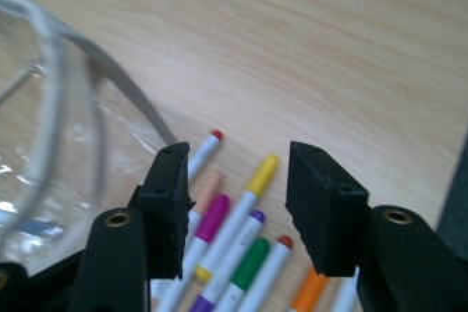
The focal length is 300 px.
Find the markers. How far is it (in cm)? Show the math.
Position in the image: (262, 172)
Edge pixels: (199, 279), (275, 157)
Span in the image = sqrt((275 - 199)^2 + (279 - 157)^2) = 144 px
Real span ≈ 13.2 cm
Distance from the camera = focal length * real span / span in the image = 300 * 13.2 / 144 = 27.5 cm
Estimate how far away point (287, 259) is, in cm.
27.5
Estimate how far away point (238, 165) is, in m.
0.315
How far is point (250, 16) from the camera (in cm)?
40.0
